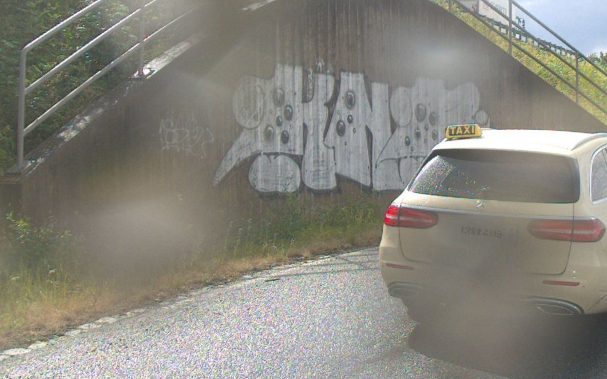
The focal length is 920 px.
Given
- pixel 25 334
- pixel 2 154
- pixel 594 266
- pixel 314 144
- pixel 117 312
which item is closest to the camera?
pixel 594 266

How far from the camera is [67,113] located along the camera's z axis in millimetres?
11350

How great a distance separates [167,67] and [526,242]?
673cm

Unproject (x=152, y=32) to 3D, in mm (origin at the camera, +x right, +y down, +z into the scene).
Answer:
(-2135, -2125, 13307)

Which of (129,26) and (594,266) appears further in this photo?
(129,26)

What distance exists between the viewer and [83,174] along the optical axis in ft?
34.5

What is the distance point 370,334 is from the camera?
6621mm

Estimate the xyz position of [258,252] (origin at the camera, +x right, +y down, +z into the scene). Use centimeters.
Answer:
(-50, 67, 1056)

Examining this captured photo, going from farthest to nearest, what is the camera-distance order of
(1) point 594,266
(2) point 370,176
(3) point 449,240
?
(2) point 370,176
(3) point 449,240
(1) point 594,266

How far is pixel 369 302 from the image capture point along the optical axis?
8.06 meters

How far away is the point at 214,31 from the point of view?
12719 millimetres

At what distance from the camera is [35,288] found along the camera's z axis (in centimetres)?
887

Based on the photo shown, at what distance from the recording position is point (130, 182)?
1119cm

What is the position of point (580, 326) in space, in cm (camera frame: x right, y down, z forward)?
(184, 87, 604)

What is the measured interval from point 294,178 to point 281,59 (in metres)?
1.97

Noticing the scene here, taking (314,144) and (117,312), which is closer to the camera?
(117,312)

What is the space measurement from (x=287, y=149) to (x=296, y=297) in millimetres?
5749

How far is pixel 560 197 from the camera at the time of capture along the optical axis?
6165 mm

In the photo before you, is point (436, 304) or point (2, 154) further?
point (2, 154)

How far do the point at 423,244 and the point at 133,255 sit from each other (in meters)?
4.35

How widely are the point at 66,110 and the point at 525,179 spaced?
6737mm

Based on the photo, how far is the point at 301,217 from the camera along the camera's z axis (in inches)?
517

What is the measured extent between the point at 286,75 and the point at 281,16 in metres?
0.82
